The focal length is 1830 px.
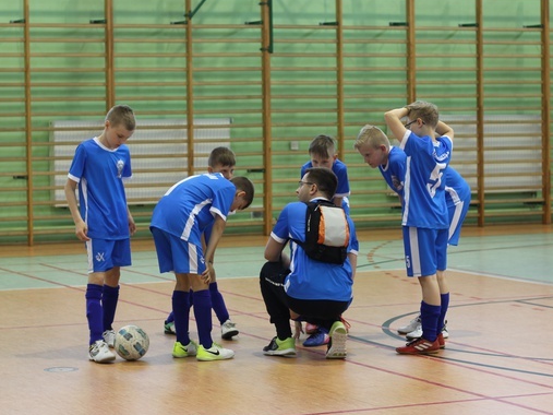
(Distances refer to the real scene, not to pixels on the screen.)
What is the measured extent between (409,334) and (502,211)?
48.3ft

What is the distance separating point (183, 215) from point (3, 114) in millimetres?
11976

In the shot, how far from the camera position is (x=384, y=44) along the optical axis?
24.2 m

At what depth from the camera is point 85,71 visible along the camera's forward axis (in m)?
21.7

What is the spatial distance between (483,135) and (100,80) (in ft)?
18.3

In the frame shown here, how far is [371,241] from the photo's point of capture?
21311 mm

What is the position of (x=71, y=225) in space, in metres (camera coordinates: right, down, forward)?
(-2.45, 0.22, 21.87)

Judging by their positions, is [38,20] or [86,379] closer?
[86,379]

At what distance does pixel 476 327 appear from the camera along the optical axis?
11336mm

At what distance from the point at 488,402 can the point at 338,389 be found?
0.81 m

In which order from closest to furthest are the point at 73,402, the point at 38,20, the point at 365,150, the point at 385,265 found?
the point at 73,402 < the point at 365,150 < the point at 385,265 < the point at 38,20

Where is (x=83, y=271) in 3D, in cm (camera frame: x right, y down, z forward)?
(-177, 58, 1677)

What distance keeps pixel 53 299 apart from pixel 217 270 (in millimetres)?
3263

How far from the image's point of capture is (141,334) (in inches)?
384

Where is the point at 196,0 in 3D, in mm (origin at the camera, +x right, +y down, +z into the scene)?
(-983, -2552, 22602)

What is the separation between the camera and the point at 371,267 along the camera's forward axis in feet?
55.5

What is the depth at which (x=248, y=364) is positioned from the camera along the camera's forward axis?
956 centimetres

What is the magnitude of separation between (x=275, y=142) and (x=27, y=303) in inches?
405

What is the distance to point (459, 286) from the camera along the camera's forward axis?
14.4m

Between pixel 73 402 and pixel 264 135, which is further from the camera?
pixel 264 135

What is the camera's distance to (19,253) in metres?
19.6

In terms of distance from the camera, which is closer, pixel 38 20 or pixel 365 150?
pixel 365 150

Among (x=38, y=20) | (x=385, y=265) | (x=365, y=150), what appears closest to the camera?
(x=365, y=150)
